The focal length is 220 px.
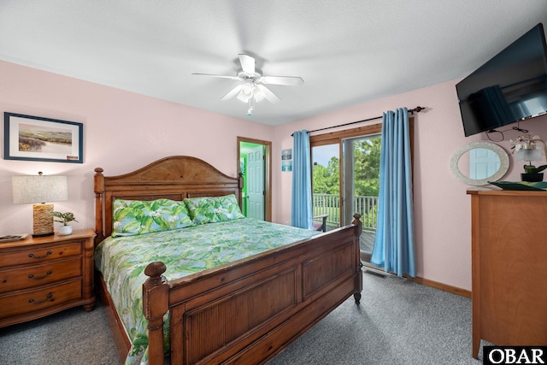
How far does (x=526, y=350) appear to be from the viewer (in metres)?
1.51

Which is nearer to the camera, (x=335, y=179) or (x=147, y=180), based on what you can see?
(x=147, y=180)

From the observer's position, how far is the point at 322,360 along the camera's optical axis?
165 centimetres

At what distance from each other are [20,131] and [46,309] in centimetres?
181

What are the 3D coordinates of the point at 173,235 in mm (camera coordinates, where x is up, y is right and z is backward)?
(-585, -1108, -2424)

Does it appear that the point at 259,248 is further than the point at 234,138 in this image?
No

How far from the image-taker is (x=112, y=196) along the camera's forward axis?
2.73 metres

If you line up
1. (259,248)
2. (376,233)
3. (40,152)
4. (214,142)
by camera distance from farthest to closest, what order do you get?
(214,142) → (376,233) → (40,152) → (259,248)

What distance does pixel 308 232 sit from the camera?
2623mm

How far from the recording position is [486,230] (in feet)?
5.37

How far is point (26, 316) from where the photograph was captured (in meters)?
1.96

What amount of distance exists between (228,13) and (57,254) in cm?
266

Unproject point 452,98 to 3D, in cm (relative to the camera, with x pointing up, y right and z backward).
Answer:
(100, 214, -263)

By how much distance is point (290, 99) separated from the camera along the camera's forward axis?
10.7 feet

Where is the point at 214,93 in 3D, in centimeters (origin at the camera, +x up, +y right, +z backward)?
(123, -81, -304)

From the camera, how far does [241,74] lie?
7.18 ft

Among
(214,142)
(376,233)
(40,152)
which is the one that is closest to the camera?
(40,152)

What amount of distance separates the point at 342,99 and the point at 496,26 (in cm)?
171

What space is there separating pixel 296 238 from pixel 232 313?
113 centimetres

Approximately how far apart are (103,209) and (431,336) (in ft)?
11.9

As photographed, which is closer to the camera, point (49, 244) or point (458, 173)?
point (49, 244)

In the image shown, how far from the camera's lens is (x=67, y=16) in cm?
163

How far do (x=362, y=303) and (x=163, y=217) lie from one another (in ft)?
8.27
